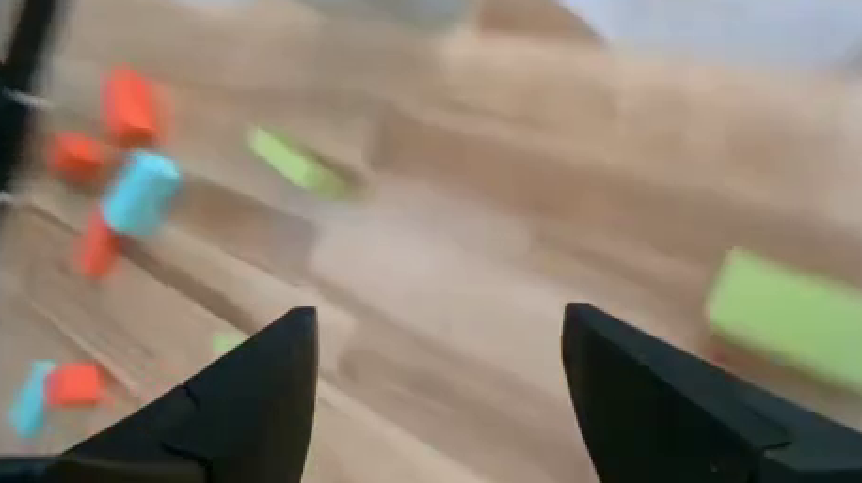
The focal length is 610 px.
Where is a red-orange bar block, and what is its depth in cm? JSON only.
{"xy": [128, 102], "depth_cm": 50.0}
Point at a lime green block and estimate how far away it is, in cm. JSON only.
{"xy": [840, 333], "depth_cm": 21.0}
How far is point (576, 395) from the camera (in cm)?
9.9
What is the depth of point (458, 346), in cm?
32.8
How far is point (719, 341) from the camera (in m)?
0.259
